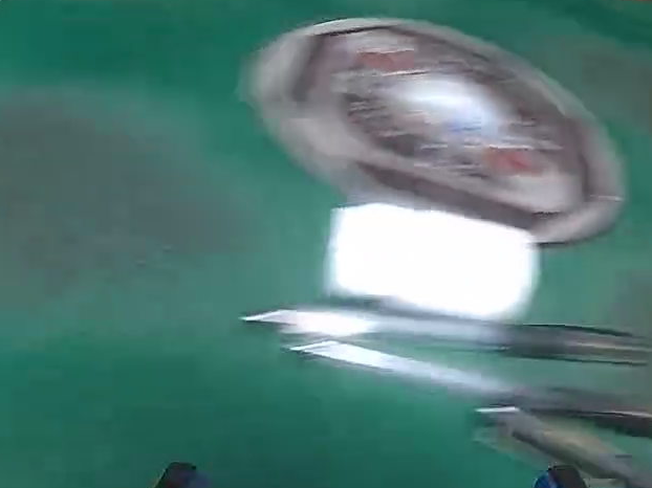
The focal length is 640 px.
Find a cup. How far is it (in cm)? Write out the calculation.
Location: (433, 263)
Opposite edges: (327, 242), (537, 280)
Size in the image = sqrt((537 - 327)^2 + (280 - 242)^2) = 213 px
Real size: about 8.5 cm
Depth = focal length * real size / size in the image = 640 * 8.5 / 213 = 25.5 cm
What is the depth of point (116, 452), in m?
0.161
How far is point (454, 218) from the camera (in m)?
0.261
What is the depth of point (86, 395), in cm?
16.9
